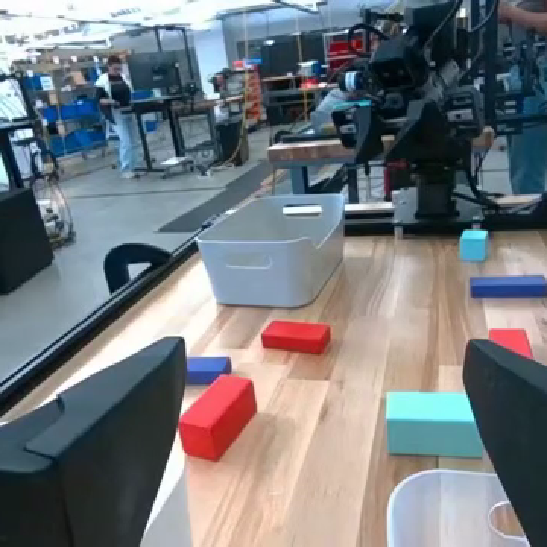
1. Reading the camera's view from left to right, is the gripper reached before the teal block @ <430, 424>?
yes
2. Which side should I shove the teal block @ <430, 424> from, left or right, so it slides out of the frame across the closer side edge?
left
